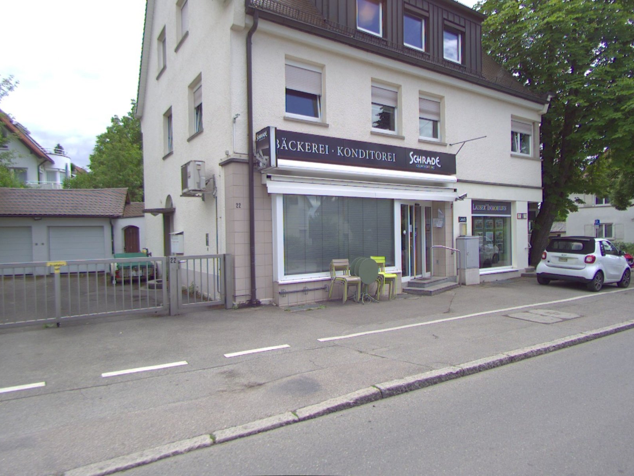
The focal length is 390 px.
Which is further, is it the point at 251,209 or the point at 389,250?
the point at 389,250

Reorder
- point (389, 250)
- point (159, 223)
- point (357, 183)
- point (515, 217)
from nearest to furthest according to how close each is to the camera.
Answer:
point (357, 183)
point (389, 250)
point (159, 223)
point (515, 217)

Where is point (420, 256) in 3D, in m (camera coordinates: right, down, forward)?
(3.21, 0.55, 12.36)

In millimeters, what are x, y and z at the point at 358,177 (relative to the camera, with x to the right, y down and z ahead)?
(1079, -1562, 10496)

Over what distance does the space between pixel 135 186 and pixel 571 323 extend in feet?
73.0

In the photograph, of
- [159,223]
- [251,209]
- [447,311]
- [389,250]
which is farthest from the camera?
[159,223]

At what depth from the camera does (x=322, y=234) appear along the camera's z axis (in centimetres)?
975

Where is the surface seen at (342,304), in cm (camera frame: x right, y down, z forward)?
(56, 142, 871)

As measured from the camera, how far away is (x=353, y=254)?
34.2 ft

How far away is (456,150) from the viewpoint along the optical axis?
13.0 m

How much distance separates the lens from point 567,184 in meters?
18.9

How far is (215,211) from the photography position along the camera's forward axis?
9.08 meters

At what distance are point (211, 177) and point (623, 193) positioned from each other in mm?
34114

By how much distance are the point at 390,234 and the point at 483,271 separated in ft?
15.4

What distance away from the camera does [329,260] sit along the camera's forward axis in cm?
935

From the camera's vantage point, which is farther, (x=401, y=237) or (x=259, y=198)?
(x=401, y=237)

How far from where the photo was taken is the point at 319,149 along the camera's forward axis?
9.53 meters

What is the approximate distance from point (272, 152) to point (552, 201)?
51.3ft

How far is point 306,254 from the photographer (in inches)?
374

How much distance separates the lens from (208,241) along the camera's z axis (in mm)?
9562

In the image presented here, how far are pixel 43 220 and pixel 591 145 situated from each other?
80.3 ft

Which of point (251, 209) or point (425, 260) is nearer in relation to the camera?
point (251, 209)

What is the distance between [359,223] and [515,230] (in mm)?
7847
